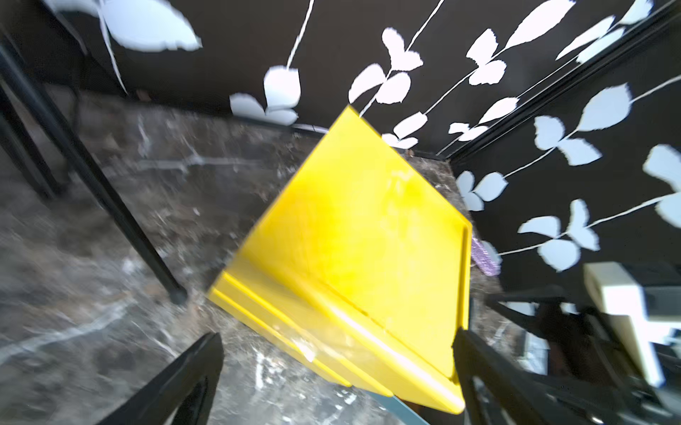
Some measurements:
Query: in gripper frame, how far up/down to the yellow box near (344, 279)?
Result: Down: 3.7cm.
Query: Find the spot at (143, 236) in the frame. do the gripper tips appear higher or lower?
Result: Lower.
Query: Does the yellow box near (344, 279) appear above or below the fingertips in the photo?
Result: Above.
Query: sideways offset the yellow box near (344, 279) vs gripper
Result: Right: 0.7cm.
